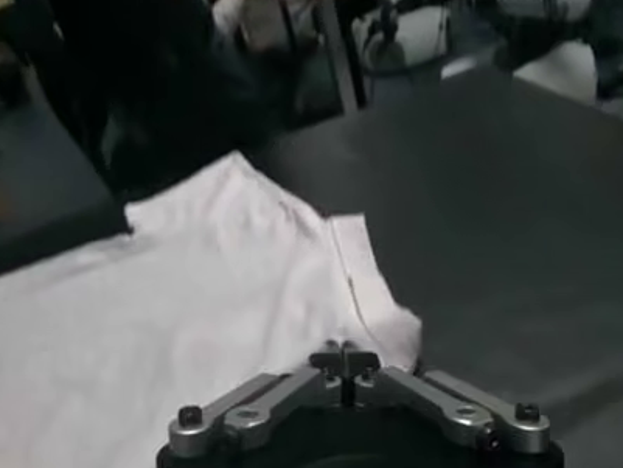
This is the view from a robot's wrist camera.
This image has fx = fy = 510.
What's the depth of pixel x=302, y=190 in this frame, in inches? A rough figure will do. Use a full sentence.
Measured from the camera, pixel x=302, y=190 is 23 in away.
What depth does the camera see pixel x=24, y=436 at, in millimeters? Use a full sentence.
Along the camera's viewing axis, pixel x=24, y=436 is 394 mm out.
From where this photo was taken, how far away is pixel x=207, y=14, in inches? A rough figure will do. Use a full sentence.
Pixel x=207, y=14 lies at roughly 40 in from the camera.
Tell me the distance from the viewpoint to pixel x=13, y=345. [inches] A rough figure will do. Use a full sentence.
Pixel x=13, y=345 is at a depth of 19 in.
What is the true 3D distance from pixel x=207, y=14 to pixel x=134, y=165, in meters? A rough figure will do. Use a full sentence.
The estimated distance from pixel x=134, y=165 to pixel x=207, y=14 is 0.88 m.
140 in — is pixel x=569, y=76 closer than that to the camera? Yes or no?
Yes.
